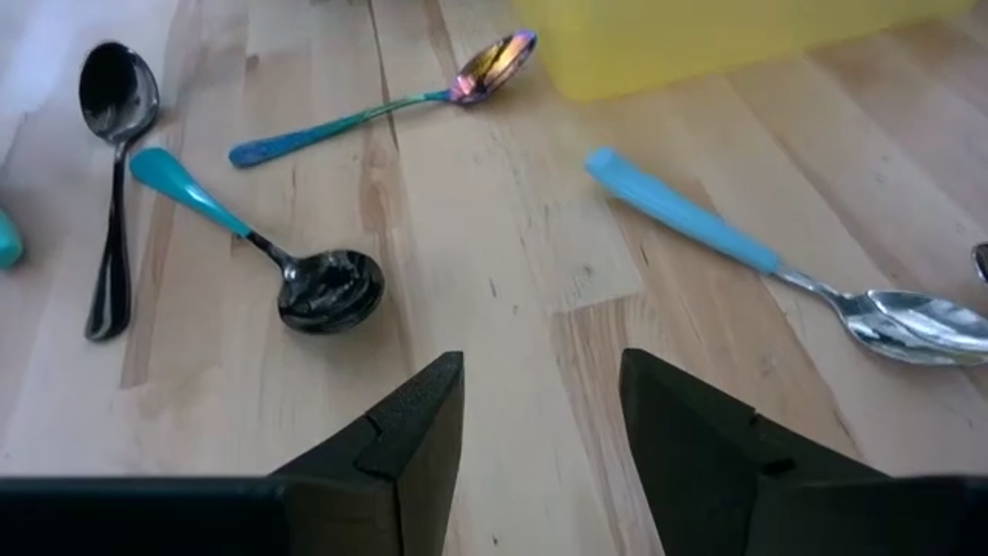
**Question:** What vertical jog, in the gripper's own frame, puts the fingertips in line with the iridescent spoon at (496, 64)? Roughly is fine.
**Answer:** It's 7 centimeters up in the gripper's frame.

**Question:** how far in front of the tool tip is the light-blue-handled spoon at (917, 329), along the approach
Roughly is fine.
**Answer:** Estimated 5 centimeters.

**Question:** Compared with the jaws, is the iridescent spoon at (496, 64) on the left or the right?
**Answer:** My answer: left.

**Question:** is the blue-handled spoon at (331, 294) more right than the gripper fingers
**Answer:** no

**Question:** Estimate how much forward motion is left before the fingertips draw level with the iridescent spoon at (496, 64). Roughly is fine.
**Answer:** Roughly 19 centimeters ahead of the tips.

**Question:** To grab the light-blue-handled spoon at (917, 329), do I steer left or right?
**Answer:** For the light-blue-handled spoon at (917, 329), it's right.

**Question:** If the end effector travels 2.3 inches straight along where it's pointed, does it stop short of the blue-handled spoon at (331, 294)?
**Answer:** yes

